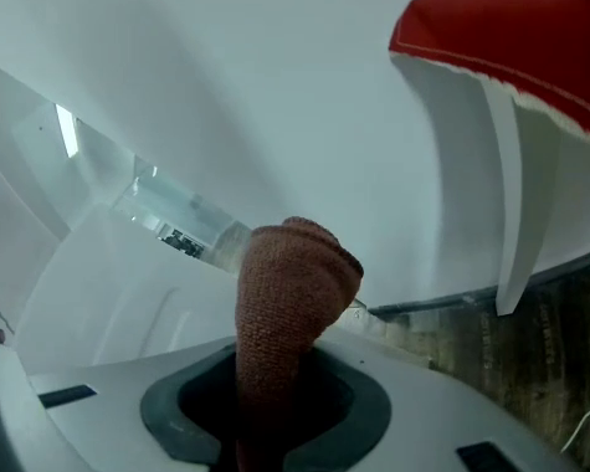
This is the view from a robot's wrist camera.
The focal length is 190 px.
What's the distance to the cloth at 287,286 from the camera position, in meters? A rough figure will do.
It's 0.08 m away.
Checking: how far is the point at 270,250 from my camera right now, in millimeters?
The depth is 83 mm.
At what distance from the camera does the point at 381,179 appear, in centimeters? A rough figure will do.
Maybe 23 cm.
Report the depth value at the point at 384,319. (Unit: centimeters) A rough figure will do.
The depth is 73 cm.
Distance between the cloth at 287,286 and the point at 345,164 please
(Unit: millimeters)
Around 194 mm.
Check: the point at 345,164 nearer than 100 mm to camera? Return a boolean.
False
